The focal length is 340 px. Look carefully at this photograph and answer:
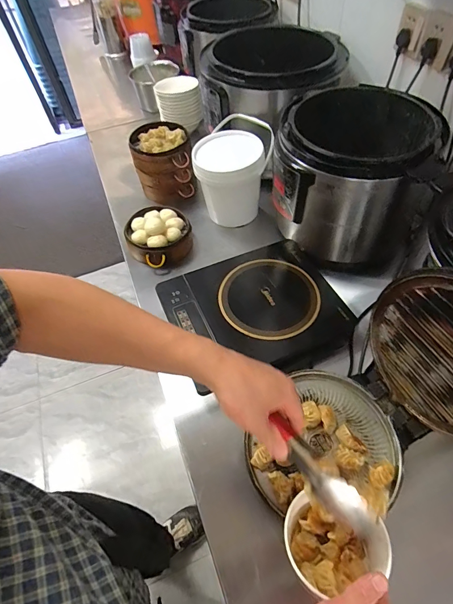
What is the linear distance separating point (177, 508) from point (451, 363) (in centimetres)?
110.8

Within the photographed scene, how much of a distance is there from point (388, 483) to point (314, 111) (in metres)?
0.759

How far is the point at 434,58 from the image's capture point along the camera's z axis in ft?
2.473

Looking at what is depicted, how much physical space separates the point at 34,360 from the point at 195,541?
969 mm

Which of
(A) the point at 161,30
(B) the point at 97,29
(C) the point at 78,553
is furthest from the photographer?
(B) the point at 97,29

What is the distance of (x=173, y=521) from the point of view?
1.192 m

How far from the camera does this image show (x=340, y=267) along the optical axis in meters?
0.830

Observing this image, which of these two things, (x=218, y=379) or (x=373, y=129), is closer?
(x=218, y=379)

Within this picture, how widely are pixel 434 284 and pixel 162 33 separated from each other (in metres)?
1.753

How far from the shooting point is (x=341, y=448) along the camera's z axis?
1.777 ft

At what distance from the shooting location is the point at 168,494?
4.166 ft

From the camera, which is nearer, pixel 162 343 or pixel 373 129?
pixel 162 343

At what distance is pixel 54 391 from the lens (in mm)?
1556

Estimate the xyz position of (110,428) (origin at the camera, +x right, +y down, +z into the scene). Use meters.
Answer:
(-0.473, 0.521, 1.448)

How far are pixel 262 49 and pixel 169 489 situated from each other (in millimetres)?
1559

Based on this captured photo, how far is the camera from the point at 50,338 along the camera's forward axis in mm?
355

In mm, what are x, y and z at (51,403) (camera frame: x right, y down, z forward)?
(-758, 441, 1539)

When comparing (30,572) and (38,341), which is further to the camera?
(38,341)

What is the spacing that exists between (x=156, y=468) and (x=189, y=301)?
0.904 m

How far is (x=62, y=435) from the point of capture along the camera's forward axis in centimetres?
146.8

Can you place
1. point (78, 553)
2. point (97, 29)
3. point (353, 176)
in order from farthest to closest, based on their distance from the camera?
point (97, 29), point (353, 176), point (78, 553)

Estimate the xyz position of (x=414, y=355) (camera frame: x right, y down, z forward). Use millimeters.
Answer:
(289, 83, 516)

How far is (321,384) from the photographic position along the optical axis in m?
0.626
